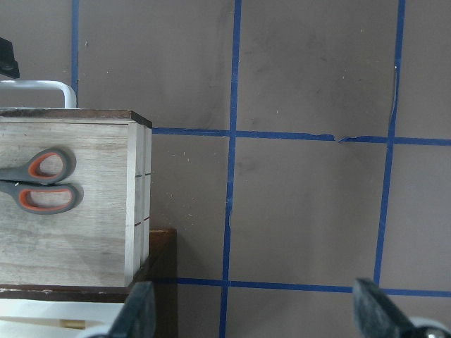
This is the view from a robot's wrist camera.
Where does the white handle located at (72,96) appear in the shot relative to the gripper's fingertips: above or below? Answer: above
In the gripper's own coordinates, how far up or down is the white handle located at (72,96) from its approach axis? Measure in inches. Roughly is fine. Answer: 5 in up
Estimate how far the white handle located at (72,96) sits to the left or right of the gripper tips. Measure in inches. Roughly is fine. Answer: 7 in left
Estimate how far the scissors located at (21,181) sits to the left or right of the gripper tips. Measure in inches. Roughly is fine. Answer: 10 in left
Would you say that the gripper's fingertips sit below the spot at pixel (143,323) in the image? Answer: no
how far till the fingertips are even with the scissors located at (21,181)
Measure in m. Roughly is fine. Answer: ~0.23 m
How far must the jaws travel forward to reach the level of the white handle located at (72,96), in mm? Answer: ~211 mm
